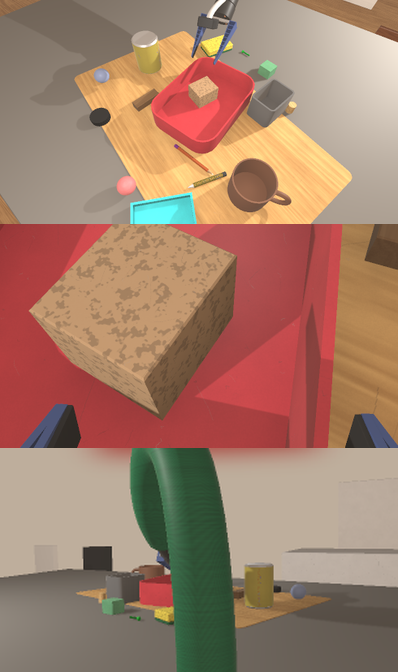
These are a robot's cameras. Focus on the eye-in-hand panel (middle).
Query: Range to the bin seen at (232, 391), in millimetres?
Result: Approximately 172 millimetres.
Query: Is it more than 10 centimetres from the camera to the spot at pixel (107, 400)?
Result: yes
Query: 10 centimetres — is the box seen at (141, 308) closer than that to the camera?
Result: no
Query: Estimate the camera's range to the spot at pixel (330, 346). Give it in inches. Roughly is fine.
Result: Approximately 5 inches.
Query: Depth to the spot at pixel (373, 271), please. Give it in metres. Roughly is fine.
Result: The depth is 0.20 metres.
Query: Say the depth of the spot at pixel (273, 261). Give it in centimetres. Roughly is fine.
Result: Its depth is about 21 centimetres.
